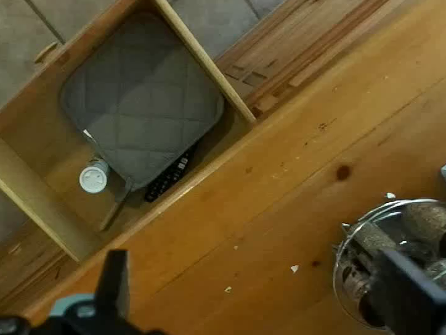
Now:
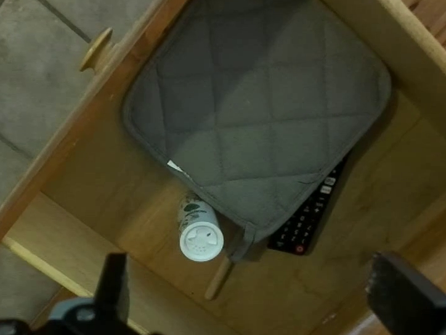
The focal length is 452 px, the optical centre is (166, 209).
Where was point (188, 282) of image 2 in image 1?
[89, 215]
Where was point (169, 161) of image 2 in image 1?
[84, 130]
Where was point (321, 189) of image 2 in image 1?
[178, 165]
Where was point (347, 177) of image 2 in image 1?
[199, 163]
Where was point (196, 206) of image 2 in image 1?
[96, 160]
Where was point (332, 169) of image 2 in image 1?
[184, 152]
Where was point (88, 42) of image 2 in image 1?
[62, 43]
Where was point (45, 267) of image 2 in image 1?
out of view
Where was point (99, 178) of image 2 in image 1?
[40, 134]
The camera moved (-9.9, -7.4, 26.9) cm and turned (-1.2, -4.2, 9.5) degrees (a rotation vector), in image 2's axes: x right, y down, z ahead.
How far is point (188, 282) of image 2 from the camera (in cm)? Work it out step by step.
In image 1: (89, 215)
Lens distortion: small
With the camera's turn undone = (89, 215) rotated by (1.2, 4.2, -9.5) degrees = (124, 215)
Parallax in y = 215 - 282 = -67 px
Pixels from centre = 215 - 209 = 6 px
Depth = (focal length * move down - pixels from centre * move ahead) / parallax = (452 * (-7.4) - 6 * 26.9) / (-67) = (-3344.8 - 161.4) / (-67) = -3506.2 / (-67) = 52.3 cm
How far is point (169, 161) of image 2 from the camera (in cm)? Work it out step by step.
In image 1: (84, 130)
Lens distortion: small
With the camera's turn undone = (84, 130) rotated by (1.2, 4.2, -9.5) degrees = (105, 133)
Parallax in x = 105 - 169 = -64 px
Pixels from centre = 105 - 166 = -61 px
Depth = (focal length * move right - pixels from centre * move ahead) / parallax = (452 * (-9.9) - (-61) * 26.9) / (-64) = (-4474.8 - (-1640.9)) / (-64) = -2833.9 / (-64) = 44.3 cm
